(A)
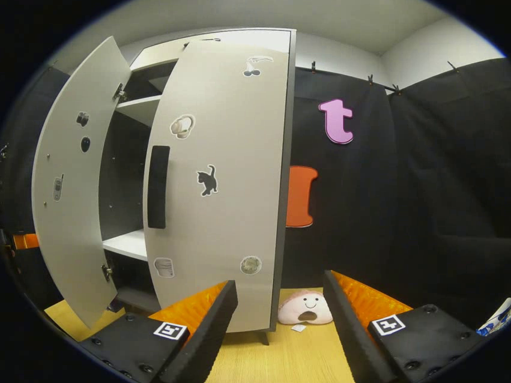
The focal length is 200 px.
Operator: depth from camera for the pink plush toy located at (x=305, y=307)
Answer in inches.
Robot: 21.3 inches.
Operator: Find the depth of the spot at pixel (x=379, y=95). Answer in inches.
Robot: 34.7 inches.
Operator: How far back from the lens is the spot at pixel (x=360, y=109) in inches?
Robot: 35.3 inches.
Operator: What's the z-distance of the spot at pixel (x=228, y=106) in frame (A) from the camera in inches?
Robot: 14.8 inches.
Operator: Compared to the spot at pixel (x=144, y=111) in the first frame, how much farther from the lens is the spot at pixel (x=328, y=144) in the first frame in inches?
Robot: 15.4 inches.
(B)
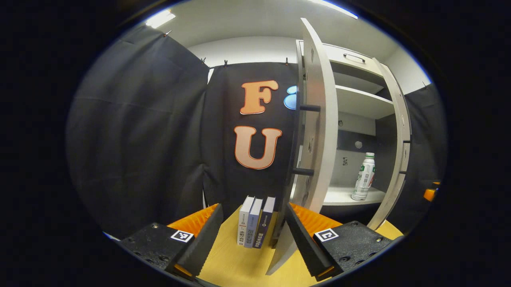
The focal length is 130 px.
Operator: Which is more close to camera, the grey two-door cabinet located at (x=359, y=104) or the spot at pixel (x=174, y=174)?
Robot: The grey two-door cabinet located at (x=359, y=104).
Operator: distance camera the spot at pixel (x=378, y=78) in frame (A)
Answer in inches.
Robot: 37.8 inches.
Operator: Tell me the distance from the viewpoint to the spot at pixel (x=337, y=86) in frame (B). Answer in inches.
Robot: 13.7 inches.
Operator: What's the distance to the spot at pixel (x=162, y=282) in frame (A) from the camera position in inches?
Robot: 14.2 inches.
